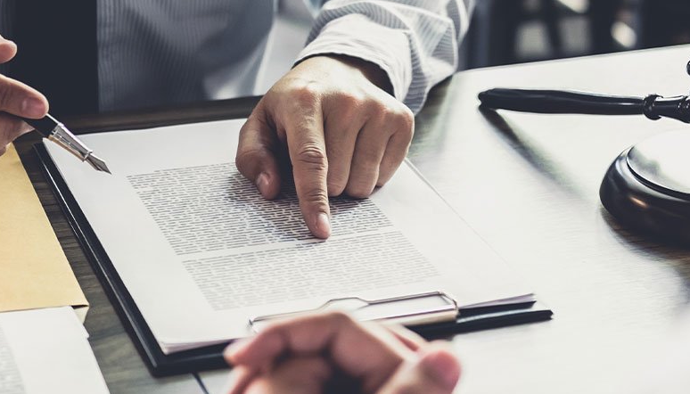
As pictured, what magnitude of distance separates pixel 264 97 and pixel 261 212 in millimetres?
154

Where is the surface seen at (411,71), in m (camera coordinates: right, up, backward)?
(0.07, 0.13, -1.31)

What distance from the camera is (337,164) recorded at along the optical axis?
3.52 ft

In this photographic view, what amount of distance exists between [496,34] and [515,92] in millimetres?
2235

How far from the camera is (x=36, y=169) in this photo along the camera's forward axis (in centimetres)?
112

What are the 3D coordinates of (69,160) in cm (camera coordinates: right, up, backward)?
(-25, 3, -113)

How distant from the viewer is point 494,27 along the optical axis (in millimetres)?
3442

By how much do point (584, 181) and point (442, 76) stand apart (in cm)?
30

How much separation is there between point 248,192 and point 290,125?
72 mm

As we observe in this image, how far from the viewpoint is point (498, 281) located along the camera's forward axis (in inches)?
36.1

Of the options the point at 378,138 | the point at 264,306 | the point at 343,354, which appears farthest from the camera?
the point at 378,138

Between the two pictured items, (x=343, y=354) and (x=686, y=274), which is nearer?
(x=343, y=354)

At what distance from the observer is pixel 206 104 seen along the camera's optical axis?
1295mm

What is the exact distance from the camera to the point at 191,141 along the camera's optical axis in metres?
1.19

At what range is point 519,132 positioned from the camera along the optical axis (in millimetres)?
1229

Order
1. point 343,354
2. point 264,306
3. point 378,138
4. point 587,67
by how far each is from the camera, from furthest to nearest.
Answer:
point 587,67
point 378,138
point 264,306
point 343,354

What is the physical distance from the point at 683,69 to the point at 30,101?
0.76 m

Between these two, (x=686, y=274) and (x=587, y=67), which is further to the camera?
(x=587, y=67)

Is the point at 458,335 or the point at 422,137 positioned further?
the point at 422,137

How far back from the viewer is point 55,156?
1.13 metres

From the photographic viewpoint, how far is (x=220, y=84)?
1607 mm

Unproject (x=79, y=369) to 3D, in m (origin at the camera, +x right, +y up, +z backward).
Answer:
(-0.17, -0.11, -0.81)

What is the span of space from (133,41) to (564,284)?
744 millimetres
